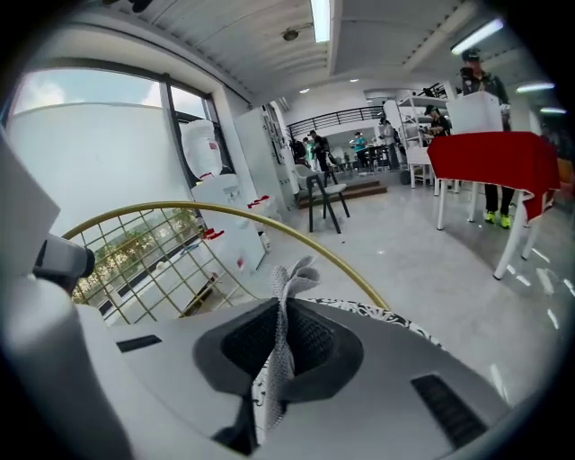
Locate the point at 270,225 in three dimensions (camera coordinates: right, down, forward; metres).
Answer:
(-0.025, -0.014, 0.246)

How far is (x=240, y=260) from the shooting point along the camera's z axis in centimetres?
95.9

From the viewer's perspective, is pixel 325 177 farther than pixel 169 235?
Yes

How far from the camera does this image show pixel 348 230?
135.0cm

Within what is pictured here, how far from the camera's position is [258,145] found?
1803 millimetres

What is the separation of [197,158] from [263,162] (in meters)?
1.222

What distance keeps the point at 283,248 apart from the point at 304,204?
60.40 inches

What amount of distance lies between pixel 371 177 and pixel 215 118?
327.0cm

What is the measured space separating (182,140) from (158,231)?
0.832 metres

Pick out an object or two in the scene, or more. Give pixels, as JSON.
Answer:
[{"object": "red table", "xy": [489, 157]}]

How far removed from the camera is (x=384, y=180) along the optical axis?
245.9 cm

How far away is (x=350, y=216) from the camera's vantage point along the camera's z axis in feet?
5.475

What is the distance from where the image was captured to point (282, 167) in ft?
7.492

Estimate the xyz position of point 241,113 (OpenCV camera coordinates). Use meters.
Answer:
(-0.787, -2.183, 1.951)

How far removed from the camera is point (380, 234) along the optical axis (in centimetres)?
110.2

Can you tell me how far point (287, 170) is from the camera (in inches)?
101.27

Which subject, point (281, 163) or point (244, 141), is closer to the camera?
point (244, 141)
